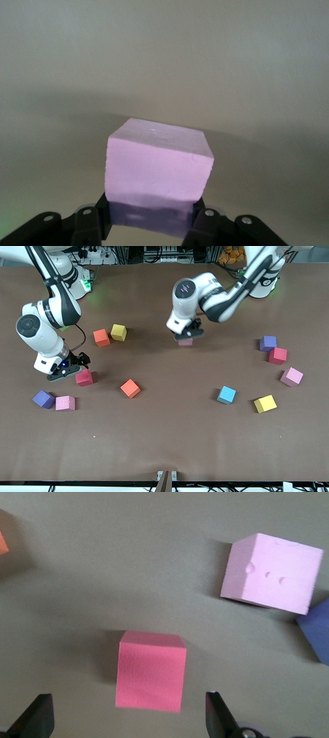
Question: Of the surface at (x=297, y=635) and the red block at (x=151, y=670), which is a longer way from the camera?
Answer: surface at (x=297, y=635)

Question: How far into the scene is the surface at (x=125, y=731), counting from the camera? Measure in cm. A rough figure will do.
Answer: 30

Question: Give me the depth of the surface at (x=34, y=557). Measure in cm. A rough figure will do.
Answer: 27

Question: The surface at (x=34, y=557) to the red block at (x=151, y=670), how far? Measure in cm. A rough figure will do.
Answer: 18

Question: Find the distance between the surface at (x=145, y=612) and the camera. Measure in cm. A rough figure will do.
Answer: 28

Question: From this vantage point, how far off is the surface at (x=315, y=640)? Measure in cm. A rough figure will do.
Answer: 28

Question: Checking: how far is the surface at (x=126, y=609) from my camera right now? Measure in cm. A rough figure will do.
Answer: 28

